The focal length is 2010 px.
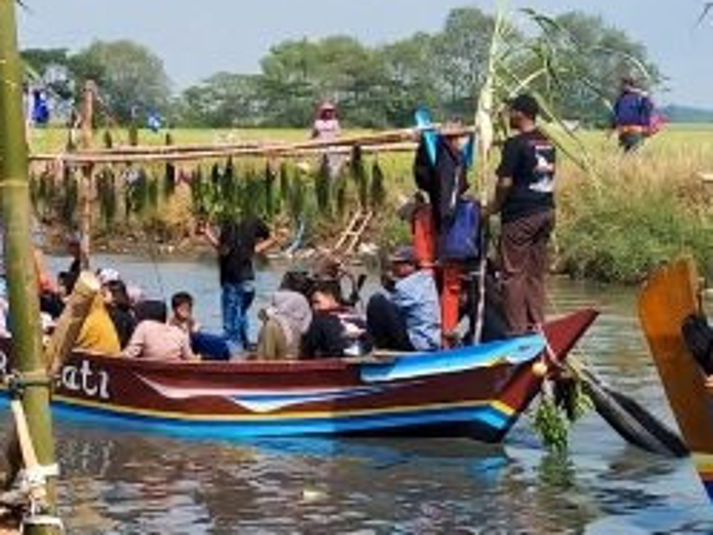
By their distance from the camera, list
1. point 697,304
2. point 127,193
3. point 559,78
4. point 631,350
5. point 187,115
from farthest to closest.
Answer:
1. point 187,115
2. point 127,193
3. point 631,350
4. point 559,78
5. point 697,304

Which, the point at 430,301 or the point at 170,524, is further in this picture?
the point at 430,301

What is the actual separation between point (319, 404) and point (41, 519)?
9885 millimetres

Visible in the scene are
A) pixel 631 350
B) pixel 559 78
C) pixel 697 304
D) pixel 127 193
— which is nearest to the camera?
pixel 697 304

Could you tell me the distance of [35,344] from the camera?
613 centimetres

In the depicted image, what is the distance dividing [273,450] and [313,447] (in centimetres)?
32

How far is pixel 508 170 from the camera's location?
50.2 ft

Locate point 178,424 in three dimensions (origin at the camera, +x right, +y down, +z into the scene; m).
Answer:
(-1.46, 1.30, 16.57)

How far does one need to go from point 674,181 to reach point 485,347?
54.6ft

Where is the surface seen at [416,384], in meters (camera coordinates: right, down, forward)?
(0.45, 0.90, 15.67)

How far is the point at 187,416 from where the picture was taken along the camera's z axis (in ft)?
54.1

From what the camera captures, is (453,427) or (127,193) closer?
(453,427)

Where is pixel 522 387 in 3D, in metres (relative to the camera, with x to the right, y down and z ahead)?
(1.24, 0.91, 15.52)

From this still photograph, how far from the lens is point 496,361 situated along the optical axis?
15.4 m

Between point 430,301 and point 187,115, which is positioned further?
point 187,115

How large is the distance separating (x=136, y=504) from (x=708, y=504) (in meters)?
4.06

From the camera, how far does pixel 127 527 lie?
43.9 ft

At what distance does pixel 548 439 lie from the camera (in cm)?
1613

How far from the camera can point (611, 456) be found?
16621mm

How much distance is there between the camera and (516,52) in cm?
1529

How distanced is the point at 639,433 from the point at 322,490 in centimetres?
310

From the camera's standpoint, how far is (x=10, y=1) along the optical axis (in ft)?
19.6

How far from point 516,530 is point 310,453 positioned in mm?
2844
